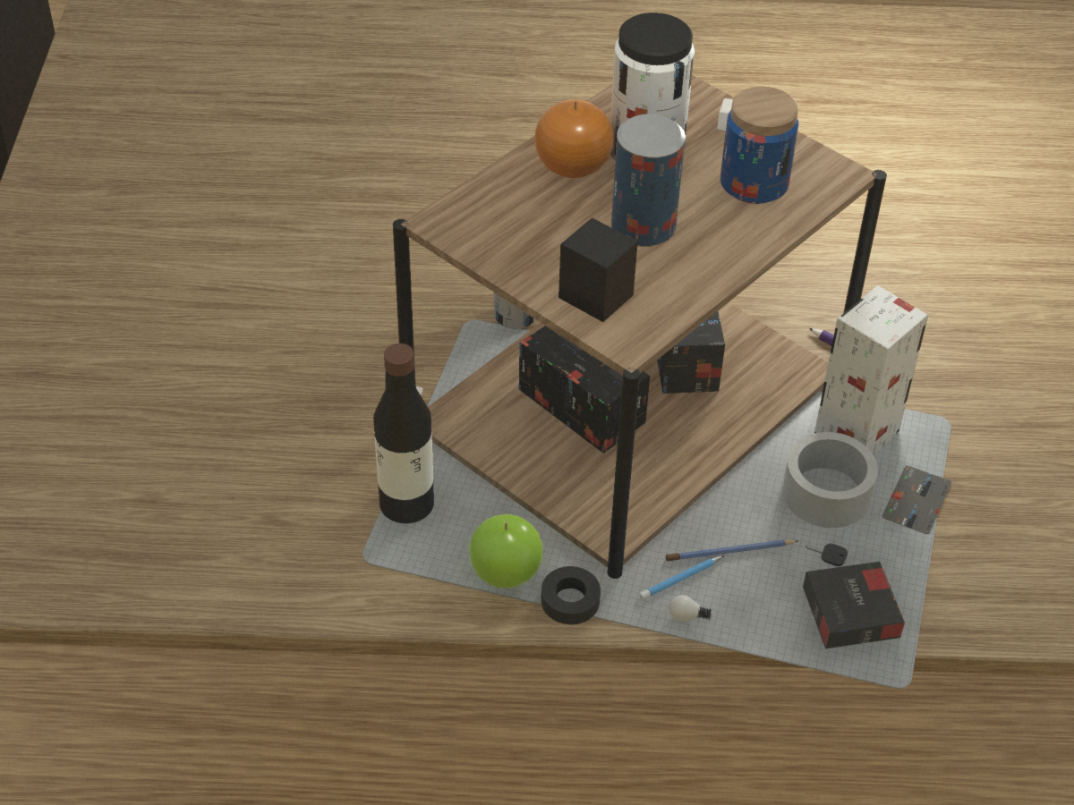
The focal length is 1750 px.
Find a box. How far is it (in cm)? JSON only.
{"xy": [871, 368], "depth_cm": 186.8}
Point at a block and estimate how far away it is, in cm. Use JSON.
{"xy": [597, 269], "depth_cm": 164.0}
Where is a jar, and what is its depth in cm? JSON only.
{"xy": [652, 70], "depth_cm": 173.8}
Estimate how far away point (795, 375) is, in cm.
204.9
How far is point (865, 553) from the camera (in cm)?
188.1
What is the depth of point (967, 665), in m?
1.800
